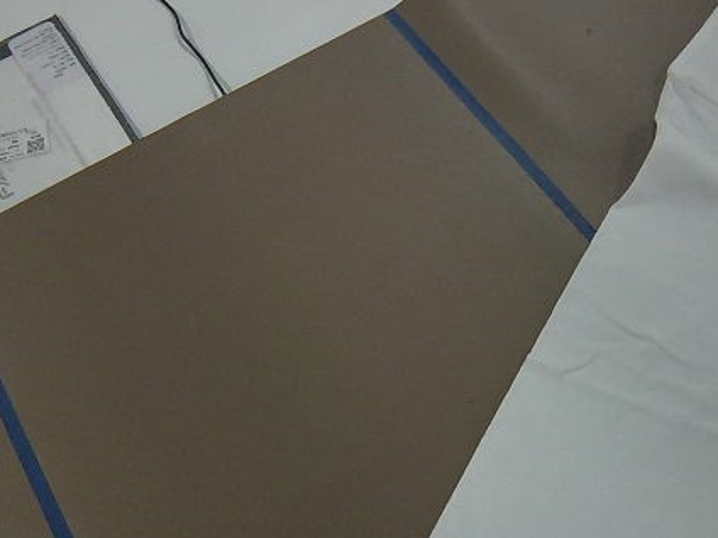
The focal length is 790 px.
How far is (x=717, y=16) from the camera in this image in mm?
639

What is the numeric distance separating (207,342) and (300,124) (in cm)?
19.2

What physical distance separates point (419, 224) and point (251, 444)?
0.641 feet

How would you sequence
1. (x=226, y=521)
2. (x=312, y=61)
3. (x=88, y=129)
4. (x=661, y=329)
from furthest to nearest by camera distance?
(x=88, y=129) → (x=312, y=61) → (x=661, y=329) → (x=226, y=521)

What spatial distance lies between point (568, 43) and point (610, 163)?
0.12m

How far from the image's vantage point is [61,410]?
52.8cm

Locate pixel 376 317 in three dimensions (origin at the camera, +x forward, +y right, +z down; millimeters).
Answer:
(538, 12, 33)

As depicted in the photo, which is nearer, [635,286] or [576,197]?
[635,286]

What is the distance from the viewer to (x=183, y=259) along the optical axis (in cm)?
57.6

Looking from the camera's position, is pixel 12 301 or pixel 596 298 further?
pixel 12 301

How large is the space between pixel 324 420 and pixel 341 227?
0.480 feet

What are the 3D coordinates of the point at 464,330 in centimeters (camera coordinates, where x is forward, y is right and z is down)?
(52.6, 7.1, 4.2)

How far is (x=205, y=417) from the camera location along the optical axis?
1.689 feet

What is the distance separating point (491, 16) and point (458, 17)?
28 millimetres

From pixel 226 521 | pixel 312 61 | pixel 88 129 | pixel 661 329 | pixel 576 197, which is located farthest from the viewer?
pixel 88 129

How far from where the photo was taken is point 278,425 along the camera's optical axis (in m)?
0.51

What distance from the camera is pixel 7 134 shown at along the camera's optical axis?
788 mm

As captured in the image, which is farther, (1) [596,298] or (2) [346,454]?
(1) [596,298]

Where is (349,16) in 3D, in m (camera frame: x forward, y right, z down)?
(0.825, -0.009, -0.257)

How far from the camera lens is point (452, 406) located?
501 mm

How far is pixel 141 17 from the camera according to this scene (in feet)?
2.79

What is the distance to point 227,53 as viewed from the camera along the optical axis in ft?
2.68

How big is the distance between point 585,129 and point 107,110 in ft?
1.50
